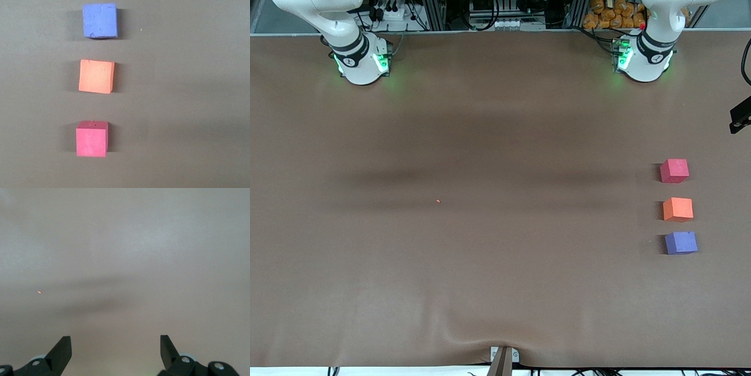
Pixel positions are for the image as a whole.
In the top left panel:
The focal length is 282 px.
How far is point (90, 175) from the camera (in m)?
0.646
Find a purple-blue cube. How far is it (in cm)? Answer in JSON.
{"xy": [100, 21], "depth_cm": 52.0}
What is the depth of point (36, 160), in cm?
64.5
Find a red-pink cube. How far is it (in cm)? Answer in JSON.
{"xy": [92, 139], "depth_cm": 56.8}
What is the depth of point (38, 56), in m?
0.598
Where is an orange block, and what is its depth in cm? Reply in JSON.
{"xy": [97, 76], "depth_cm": 53.9}
